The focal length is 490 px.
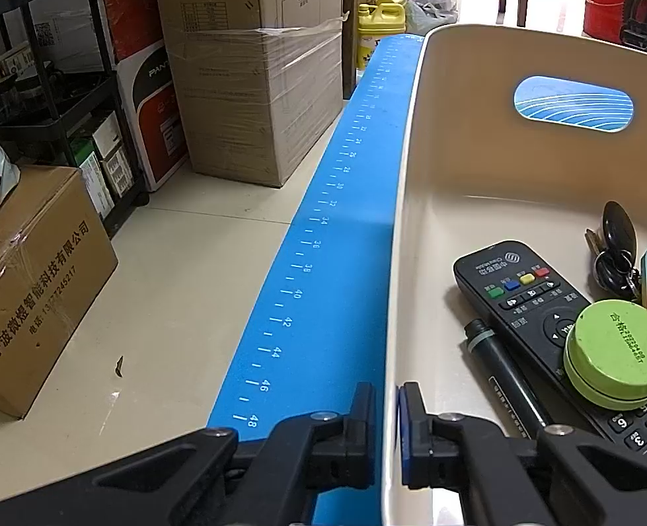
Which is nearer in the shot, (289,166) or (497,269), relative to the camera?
(497,269)

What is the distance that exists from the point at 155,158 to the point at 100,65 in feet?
0.916

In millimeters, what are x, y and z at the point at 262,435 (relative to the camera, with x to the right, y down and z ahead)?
(-29, 79, 217)

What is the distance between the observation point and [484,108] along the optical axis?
0.285 metres

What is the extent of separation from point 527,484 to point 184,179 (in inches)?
46.69

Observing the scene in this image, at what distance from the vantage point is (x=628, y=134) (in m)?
0.270

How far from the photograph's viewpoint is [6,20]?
0.868 m

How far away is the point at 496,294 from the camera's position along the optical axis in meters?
0.234

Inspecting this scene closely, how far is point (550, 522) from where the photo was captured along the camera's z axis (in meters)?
0.056

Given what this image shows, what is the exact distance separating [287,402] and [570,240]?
203mm

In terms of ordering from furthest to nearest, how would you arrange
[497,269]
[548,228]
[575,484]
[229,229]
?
[229,229] > [548,228] > [497,269] > [575,484]

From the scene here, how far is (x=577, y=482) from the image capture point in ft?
0.214

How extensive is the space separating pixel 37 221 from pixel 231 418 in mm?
687

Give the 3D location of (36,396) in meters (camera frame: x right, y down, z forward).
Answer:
(-0.524, 0.231, 0.757)

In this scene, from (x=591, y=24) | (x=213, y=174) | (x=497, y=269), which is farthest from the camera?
(x=591, y=24)

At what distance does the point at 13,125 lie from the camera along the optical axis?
0.810m

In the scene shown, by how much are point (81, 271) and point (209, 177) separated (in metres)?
0.420

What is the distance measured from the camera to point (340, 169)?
1.155ft

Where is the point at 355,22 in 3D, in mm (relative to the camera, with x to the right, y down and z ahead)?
(70, -652, 1223)

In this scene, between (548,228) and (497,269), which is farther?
(548,228)

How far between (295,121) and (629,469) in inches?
41.90

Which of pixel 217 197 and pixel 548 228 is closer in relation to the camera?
pixel 548 228

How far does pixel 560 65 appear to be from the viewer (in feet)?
0.850
